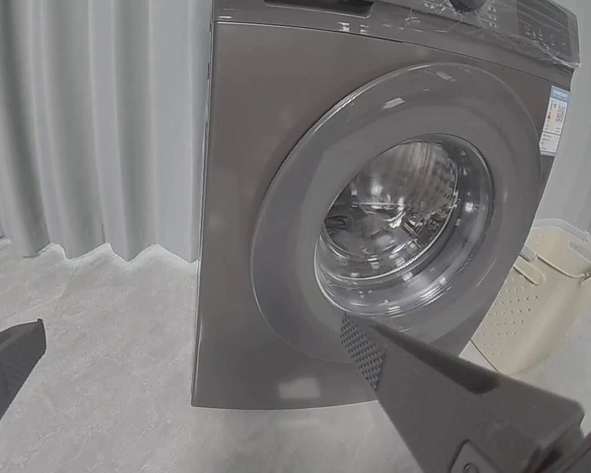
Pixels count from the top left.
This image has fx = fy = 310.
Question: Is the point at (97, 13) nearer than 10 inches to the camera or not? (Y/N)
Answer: N

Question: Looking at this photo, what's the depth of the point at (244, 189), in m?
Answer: approx. 0.374 meters

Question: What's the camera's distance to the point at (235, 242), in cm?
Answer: approx. 41.2 centimeters

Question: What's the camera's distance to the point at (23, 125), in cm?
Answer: approx. 63.4 centimeters

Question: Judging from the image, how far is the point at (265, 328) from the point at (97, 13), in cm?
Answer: approx. 82.8 centimeters

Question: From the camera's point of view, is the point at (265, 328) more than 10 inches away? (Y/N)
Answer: Y

